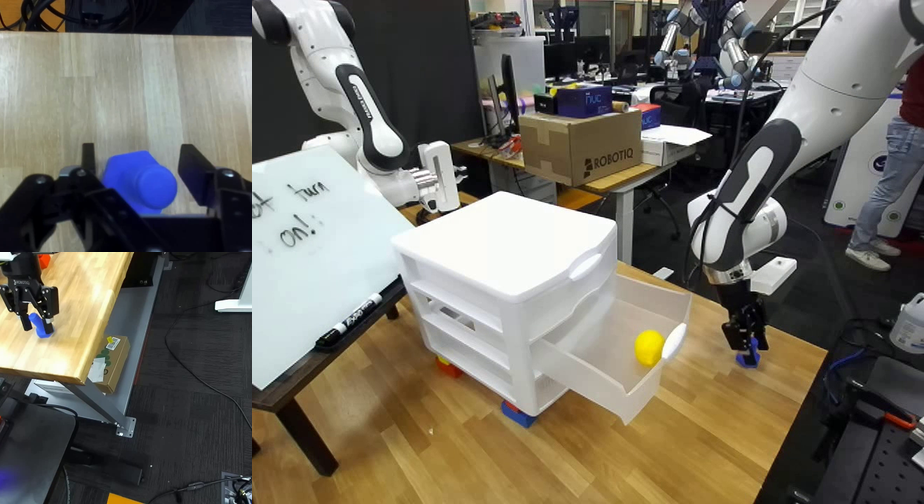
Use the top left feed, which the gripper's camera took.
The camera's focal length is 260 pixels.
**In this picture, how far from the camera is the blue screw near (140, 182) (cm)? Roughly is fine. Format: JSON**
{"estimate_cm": 13}

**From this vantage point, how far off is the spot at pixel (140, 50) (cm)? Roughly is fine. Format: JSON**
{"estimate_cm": 22}

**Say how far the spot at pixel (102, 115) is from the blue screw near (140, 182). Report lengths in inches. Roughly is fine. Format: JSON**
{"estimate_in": 3}

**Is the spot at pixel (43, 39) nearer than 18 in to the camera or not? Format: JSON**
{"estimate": true}

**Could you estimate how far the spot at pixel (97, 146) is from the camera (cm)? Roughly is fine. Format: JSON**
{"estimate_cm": 19}

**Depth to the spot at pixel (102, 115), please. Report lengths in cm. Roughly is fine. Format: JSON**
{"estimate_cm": 20}

